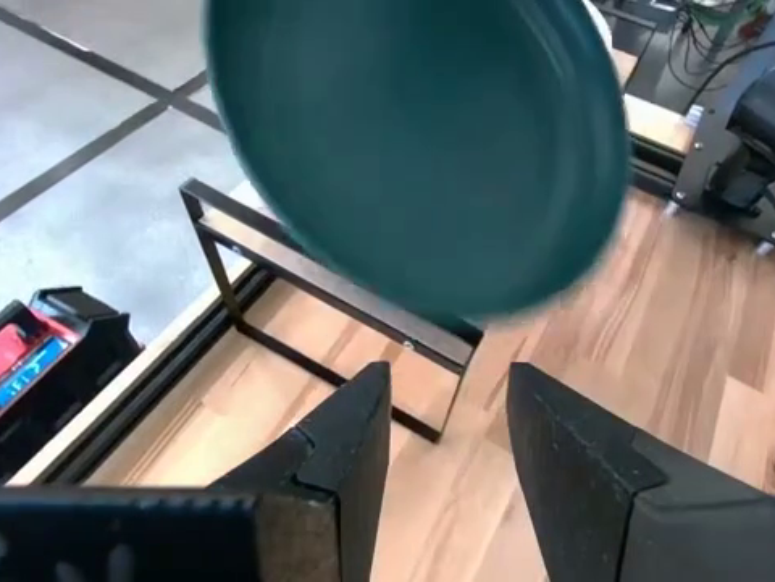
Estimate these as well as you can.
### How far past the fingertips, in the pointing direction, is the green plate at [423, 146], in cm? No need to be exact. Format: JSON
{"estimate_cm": 15}

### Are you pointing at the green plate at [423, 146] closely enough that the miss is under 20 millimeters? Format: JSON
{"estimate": false}

